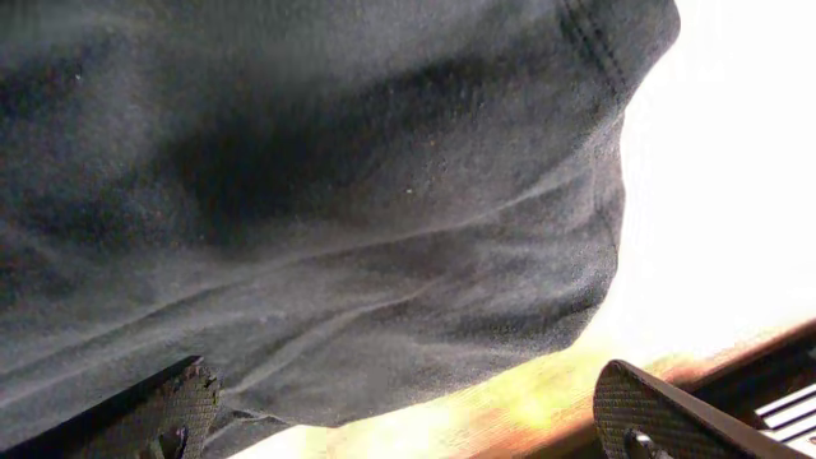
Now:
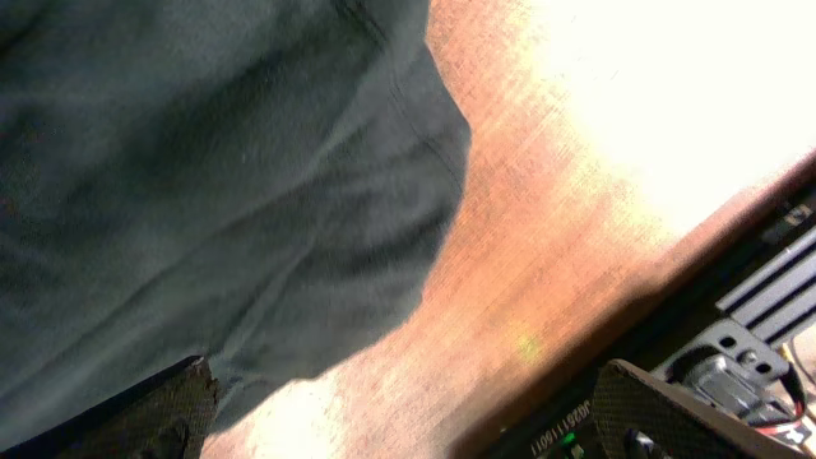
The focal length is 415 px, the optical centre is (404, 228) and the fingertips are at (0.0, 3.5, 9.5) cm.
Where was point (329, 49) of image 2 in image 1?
[550, 78]
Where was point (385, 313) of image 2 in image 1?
[463, 379]
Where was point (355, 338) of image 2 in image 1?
[408, 396]
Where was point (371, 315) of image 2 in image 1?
[442, 378]
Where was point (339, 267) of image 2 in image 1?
[441, 325]
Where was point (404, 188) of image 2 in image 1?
[571, 263]
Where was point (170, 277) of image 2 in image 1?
[212, 295]
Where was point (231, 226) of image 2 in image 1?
[328, 255]
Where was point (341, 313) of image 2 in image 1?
[405, 368]
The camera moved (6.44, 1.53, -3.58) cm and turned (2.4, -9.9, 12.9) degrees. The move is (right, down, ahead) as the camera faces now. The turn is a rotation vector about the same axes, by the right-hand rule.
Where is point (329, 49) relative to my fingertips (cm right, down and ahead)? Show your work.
Same point in image 1: (550, 78)
Lens distortion: small
With the camera's turn undone = (550, 78) rotated by (-2.4, 9.9, -12.9) degrees = (594, 49)
Shift in x = 594 - 329 = 265 px
Pixels from centre = 594 - 404 = 190 px
Depth = (focal length * move right - pixels from centre * move ahead) / shift = (415 * 6.44 - 190 * (-3.58)) / 265 = (2672.6 - (-680.2)) / 265 = 3352.8 / 265 = 12.7 cm
Right of the camera = (x - centre x) * depth / focal length = (329 - 404) * 12.7 / 415 = -2.3 cm
Down from the camera = (y - centre y) * depth / focal length = (49 - 228) * 12.7 / 415 = -5.5 cm
Offset = (right, down, depth) - fingertips = (-2.3, -5.5, 12.7) - (0.0, 3.5, 9.5) = (-2.3, -9.0, 3.2) cm
Between the fingers? no
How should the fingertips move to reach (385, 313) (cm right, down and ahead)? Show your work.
Same point in image 1: (463, 379)
Lens distortion: small
With the camera's turn undone = (463, 379) rotated by (-2.4, 9.9, -12.9) degrees = (577, 380)
Shift in x = 577 - 385 = 192 px
Pixels from centre = 577 - 404 = 173 px
Depth = (focal length * move right - pixels from centre * move ahead) / shift = (415 * 6.44 - 173 * (-3.58)) / 192 = (2672.6 - (-619.34)) / 192 = 3291.94 / 192 = 17.1 cm
Right of the camera = (x - centre x) * depth / focal length = (385 - 404) * 17.1 / 415 = -0.8 cm
Down from the camera = (y - centre y) * depth / focal length = (313 - 228) * 17.1 / 415 = 3.5 cm
Offset = (right, down, depth) - fingertips = (-0.8, 3.5, 17.1) - (0.0, 3.5, 9.5) = (-0.8, 0.0, 7.6) cm
Between the fingers? no
